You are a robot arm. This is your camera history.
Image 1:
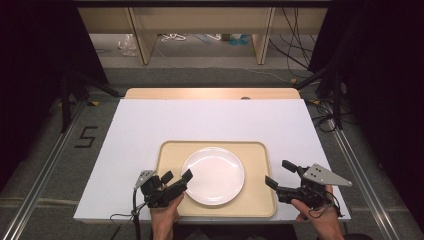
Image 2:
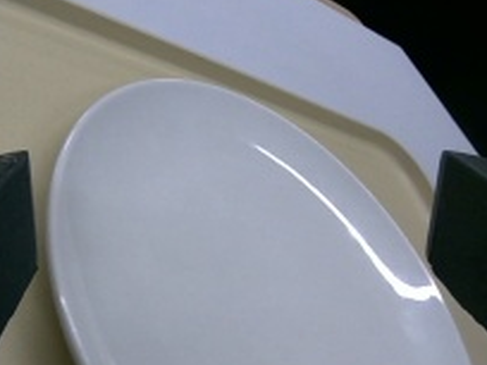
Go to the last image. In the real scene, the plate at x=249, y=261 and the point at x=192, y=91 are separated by 8.6 centimetres, point to point.
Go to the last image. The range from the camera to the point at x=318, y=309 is 24.0 centimetres.
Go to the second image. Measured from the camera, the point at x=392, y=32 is 130.1 centimetres away.
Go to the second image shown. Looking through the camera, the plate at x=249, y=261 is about 22.7 centimetres away.
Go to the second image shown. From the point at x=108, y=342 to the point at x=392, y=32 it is 128.6 centimetres.
